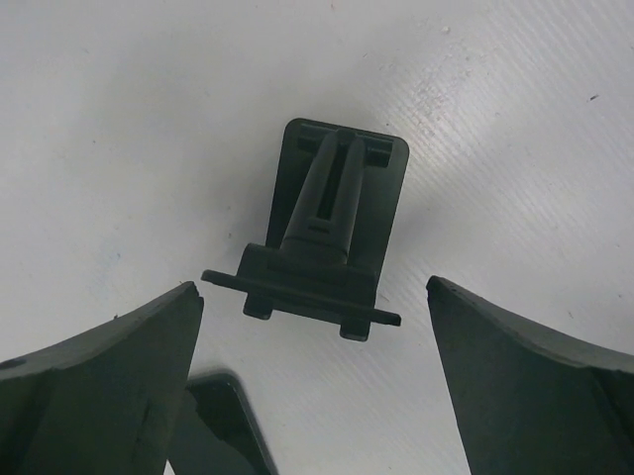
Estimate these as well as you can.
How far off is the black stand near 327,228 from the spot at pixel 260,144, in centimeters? 9.9cm
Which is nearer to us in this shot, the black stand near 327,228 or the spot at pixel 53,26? The black stand near 327,228
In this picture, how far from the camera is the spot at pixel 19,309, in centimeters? 26.7cm
